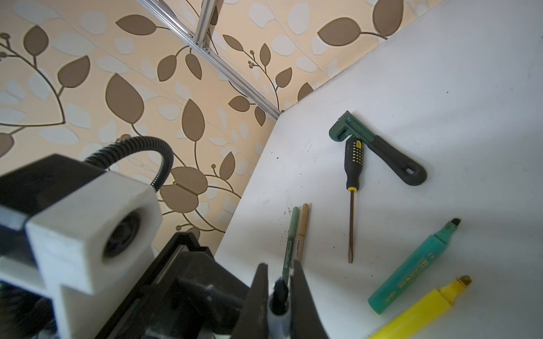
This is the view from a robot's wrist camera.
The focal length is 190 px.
<question>Say the depth of the wrench at (382,147). (Unit: cm)</question>
<answer>28.6 centimetres</answer>
<question>Tell me how far into the scene the point at (367,229) sits, measured from the camera. (Unit: cm)</question>
<answer>25.5 centimetres</answer>
<question>what is distance between the point at (177,225) and the wrench at (382,147)
(Unit: cm)</question>
<answer>64.4 centimetres</answer>
<question>Is the point at (204,111) or is the point at (177,225) the farther one from the camera?</question>
<answer>the point at (204,111)</answer>
<question>Is it the case that the point at (348,275) is closer to the camera than the point at (171,87)?</question>
<answer>yes</answer>
<question>How far off is the point at (457,201) from whoever took this picture? (Unit: cm)</question>
<answer>19.4 centimetres</answer>
<question>What is the depth value of the point at (78,289)? (Unit: cm)</question>
<answer>6.5 centimetres</answer>
<question>Now find how far the point at (348,275) is from the point at (78,289). (Unit: cm)</question>
<answer>25.6 centimetres</answer>
